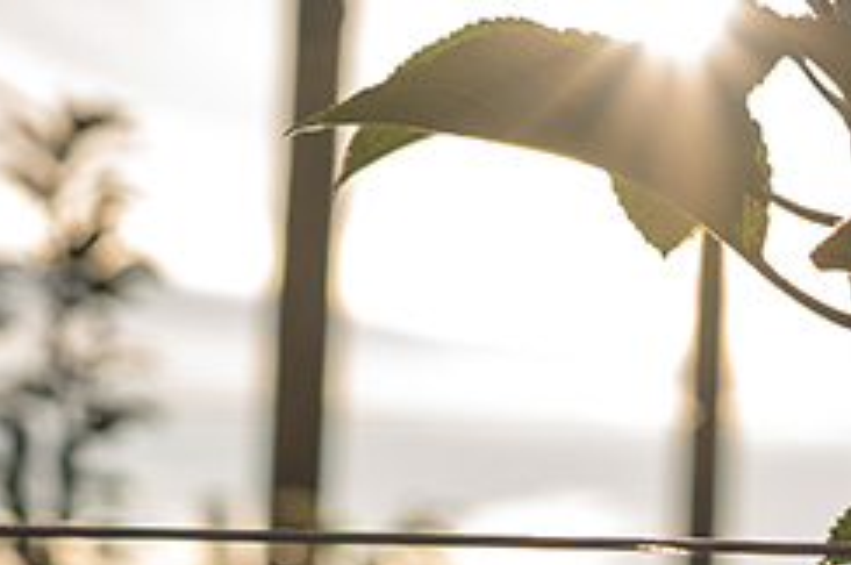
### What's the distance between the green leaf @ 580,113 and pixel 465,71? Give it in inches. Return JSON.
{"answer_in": 0.7}

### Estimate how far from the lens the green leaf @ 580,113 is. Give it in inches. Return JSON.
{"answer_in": 20.4}

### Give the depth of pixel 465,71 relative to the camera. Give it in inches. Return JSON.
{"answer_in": 20.4}

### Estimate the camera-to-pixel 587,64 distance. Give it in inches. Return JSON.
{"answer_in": 20.3}

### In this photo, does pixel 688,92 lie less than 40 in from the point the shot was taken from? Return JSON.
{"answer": true}

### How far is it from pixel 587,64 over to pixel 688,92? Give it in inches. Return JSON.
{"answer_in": 0.7}

